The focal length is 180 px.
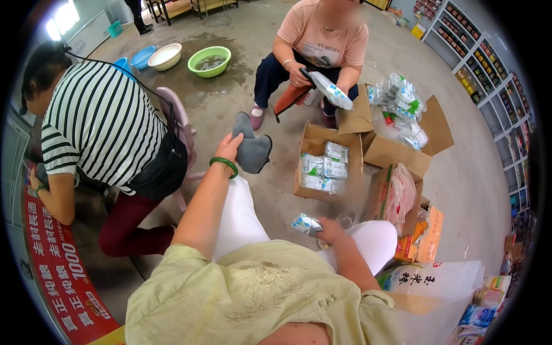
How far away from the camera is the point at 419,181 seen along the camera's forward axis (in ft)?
2.556

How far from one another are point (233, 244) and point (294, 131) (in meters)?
0.806

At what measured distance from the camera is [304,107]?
1.115 meters

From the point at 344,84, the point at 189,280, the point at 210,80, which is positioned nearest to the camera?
the point at 189,280

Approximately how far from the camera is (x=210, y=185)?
0.391m

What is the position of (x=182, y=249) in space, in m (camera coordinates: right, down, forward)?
(-0.153, 0.134, 0.262)

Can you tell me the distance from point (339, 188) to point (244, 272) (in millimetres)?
827

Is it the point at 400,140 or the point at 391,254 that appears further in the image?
the point at 400,140

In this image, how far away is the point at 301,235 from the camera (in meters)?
0.874

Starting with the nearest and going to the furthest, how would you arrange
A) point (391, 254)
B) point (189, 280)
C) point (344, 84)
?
point (189, 280) → point (391, 254) → point (344, 84)

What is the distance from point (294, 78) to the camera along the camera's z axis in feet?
1.882

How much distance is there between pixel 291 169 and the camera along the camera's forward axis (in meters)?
0.994

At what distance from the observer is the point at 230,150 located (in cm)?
44.2

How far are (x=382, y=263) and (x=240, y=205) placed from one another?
48.4 centimetres

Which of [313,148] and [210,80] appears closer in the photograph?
[313,148]

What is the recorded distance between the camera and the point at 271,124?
106.0cm

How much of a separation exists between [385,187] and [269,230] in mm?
643

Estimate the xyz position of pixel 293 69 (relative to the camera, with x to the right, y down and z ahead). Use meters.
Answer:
(0.083, -0.373, 0.556)

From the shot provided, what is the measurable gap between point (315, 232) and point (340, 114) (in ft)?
2.307

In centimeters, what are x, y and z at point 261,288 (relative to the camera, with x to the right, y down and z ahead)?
(-1.4, 17.1, 22.3)

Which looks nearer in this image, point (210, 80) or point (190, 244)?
point (190, 244)

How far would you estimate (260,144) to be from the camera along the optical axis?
0.512m

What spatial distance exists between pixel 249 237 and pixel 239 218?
0.068 m
